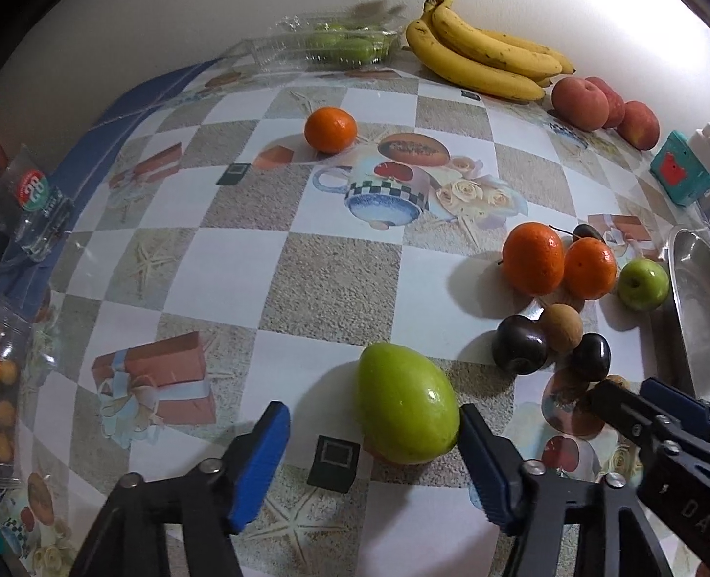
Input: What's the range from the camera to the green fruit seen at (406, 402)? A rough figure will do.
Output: About 10cm
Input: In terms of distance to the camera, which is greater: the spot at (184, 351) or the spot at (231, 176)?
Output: The spot at (231, 176)
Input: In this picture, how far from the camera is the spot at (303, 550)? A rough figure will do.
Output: About 10cm
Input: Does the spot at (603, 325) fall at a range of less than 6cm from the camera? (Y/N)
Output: N
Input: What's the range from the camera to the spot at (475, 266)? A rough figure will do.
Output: About 16cm
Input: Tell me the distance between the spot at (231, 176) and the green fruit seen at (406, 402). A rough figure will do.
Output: About 20cm
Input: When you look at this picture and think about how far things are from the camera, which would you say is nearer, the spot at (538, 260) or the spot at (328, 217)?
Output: The spot at (538, 260)
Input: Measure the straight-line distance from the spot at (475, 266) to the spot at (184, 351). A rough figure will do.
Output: About 17cm
